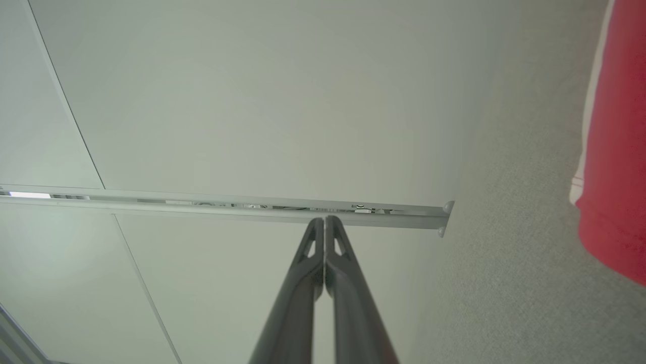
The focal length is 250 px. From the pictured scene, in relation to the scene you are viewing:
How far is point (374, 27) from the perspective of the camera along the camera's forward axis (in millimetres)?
501

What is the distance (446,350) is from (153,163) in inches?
31.45

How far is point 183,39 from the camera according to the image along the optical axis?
0.53 metres

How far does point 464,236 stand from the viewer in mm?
332

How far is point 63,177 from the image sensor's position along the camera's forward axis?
730 mm

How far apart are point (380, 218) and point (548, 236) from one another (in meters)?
0.53

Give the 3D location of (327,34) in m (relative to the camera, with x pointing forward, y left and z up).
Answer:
(0.513, -0.011, 0.349)

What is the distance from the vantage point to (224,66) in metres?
0.56

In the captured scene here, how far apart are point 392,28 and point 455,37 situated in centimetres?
13.0

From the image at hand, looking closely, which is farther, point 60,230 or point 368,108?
point 60,230

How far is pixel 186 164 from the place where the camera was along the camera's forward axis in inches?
26.84

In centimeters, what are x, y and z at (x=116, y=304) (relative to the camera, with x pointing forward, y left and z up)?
(101.0, 85.8, -42.7)

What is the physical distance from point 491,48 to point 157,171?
2.861 ft

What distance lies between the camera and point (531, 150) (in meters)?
0.22

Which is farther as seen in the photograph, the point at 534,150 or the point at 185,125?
the point at 185,125

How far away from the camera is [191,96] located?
23.31 inches

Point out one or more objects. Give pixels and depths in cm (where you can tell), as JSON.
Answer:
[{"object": "counter", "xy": [504, 282], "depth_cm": 23.7}, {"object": "post", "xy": [252, 213], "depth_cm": 73.9}, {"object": "garment", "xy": [612, 151]}]

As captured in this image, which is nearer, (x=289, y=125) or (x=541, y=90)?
(x=541, y=90)
